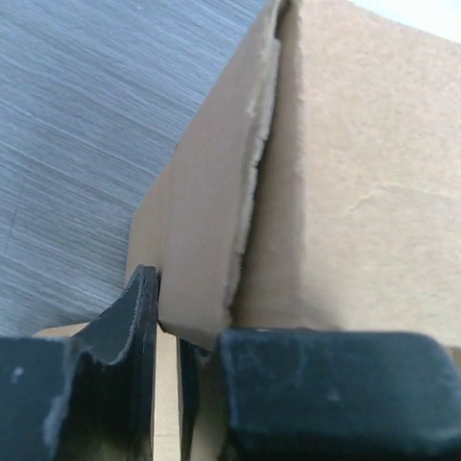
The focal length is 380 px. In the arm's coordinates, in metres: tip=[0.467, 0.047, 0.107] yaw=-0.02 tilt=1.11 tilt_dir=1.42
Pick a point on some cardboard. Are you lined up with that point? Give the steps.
Cardboard: at (358, 215)
Where the gripper would land, going straight down: (166, 278)
Offset right in the picture ≈ 0.013 m
Offset up in the picture ≈ 0.003 m
Picture right, in the arm's axes = (cos(yaw), sin(yaw)) = (cos(-0.02), sin(-0.02)) = (1.000, -0.020)
Picture up, in the arm's axes = (-sin(yaw), cos(yaw)) = (0.020, 1.000)
Move = offset right × picture right + offset up × picture up = 0.013 × (1.000, -0.020) + 0.003 × (0.020, 1.000) = (0.013, 0.003) m
New position = tip + move = (0.467, 0.047) + (0.013, 0.003) = (0.480, 0.050) m
Distance to move = √(0.013² + 0.003²) = 0.013 m
Lined up (within 0.02 m)? 0.013 < 0.02, so yes
